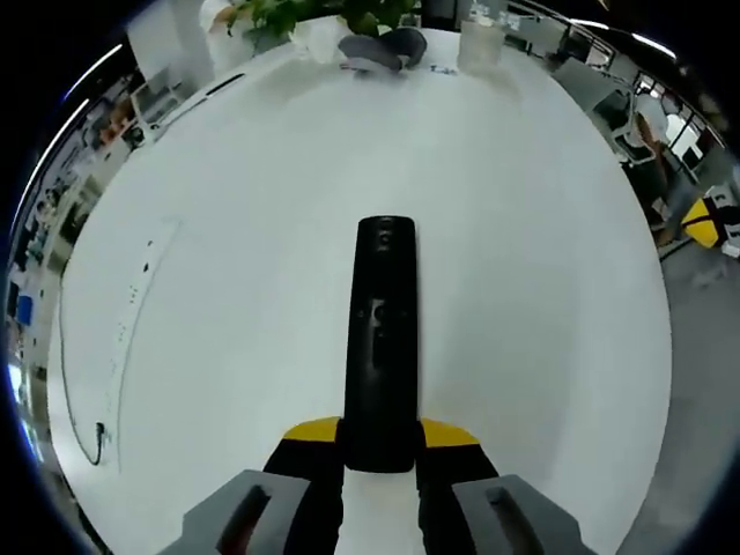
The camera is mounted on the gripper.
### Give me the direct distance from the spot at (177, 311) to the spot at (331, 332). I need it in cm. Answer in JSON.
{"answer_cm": 14.2}

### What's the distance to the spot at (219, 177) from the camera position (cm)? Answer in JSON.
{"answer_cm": 20.3}

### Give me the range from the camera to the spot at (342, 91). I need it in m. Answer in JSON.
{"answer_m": 0.256}

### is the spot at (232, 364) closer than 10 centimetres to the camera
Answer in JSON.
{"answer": false}

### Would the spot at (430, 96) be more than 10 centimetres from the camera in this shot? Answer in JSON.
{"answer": true}

